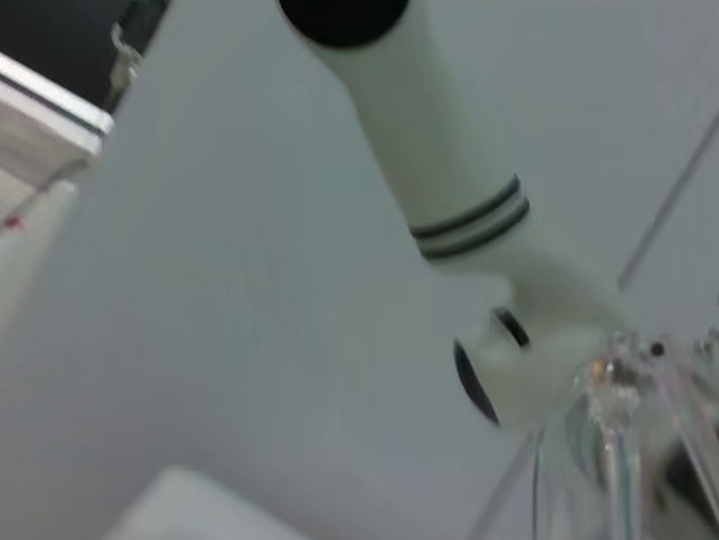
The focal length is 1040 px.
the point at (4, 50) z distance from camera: 471.8 centimetres.
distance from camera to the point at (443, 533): 80.3 centimetres.
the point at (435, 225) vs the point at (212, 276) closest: The point at (435, 225).
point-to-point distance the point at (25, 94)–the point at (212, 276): 437.6 centimetres.
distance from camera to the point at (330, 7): 44.2 centimetres.
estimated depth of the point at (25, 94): 483.9 centimetres.
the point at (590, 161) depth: 76.7 centimetres.
